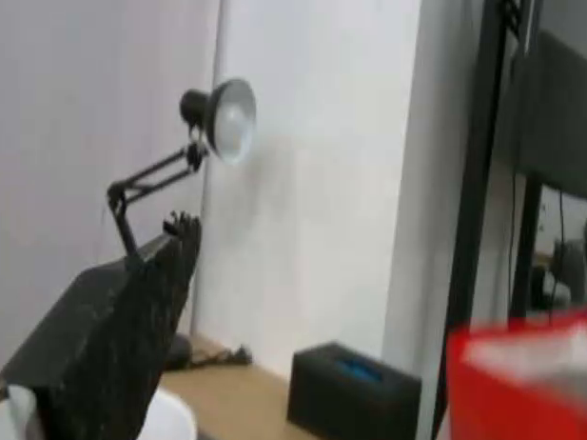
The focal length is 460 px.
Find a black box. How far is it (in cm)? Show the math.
Position in the image: (353, 401)
Edges: (291, 378), (415, 432)
Span in the image = sqrt((415 - 291)^2 + (432 - 378)^2) = 135 px
Actual span: about 22.7 cm
Depth = focal length * actual span / span in the image = 460 * 22.7 / 135 = 77.3 cm
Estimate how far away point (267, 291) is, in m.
1.021
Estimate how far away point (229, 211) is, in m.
1.088
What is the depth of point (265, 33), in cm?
102.1
